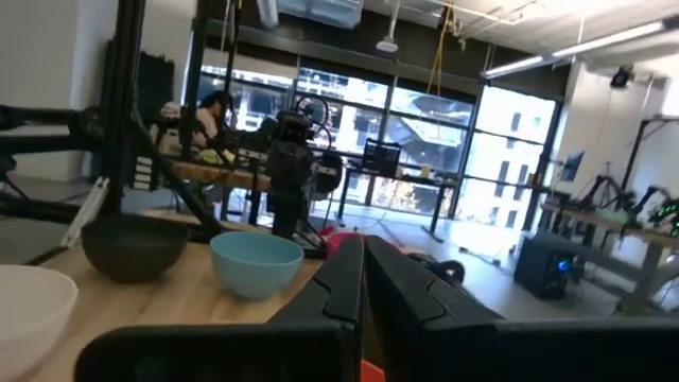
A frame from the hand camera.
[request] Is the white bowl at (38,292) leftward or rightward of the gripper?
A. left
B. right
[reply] A
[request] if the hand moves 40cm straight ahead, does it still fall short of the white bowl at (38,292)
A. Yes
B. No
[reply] B
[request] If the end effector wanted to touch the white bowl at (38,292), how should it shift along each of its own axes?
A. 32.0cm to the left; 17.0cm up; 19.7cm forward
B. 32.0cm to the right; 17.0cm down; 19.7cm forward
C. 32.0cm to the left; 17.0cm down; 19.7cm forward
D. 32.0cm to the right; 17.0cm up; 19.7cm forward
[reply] C
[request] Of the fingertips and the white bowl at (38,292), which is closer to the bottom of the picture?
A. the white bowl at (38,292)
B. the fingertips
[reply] A
